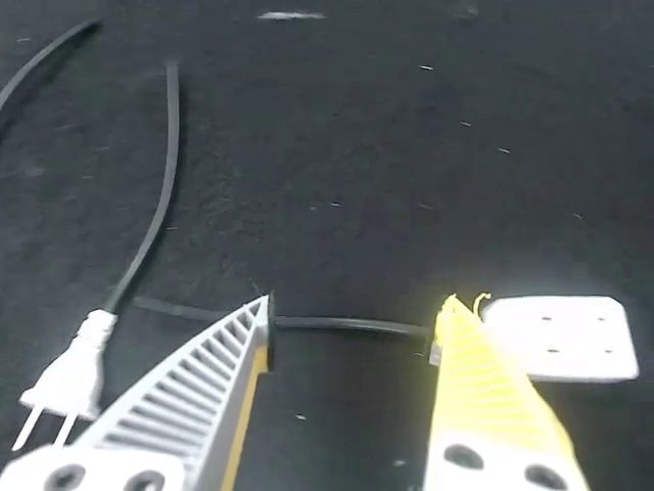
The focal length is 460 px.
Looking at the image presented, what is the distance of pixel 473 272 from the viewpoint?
0.675 feet

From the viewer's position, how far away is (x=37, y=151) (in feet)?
0.721

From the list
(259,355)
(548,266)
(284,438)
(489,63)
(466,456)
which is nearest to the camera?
(466,456)

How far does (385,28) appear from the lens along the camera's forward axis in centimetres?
27.0

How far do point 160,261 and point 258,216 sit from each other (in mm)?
46

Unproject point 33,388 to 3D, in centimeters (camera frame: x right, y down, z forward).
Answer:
(-10.5, 5.6, 17.4)

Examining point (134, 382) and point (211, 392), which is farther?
point (134, 382)

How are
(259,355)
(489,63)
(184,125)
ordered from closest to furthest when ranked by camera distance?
(259,355), (184,125), (489,63)

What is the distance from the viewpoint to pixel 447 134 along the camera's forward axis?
238 mm

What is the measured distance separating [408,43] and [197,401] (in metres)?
0.240

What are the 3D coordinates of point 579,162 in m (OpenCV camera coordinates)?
(0.133, -0.038, 0.235)

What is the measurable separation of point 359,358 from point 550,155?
144mm

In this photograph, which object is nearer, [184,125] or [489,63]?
[184,125]

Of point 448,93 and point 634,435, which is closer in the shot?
point 634,435

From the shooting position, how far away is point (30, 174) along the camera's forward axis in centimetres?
21.4

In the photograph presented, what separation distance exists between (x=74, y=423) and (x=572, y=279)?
0.210 meters

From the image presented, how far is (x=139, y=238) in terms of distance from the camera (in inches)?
8.01

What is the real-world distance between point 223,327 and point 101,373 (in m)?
0.098

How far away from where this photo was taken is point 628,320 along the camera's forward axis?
0.200 meters

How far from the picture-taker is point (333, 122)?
23.8 cm

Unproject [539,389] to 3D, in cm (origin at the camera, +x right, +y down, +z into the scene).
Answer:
(8.9, 6.0, 18.5)

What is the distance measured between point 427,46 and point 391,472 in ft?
0.719

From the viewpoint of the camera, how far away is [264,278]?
0.652 ft
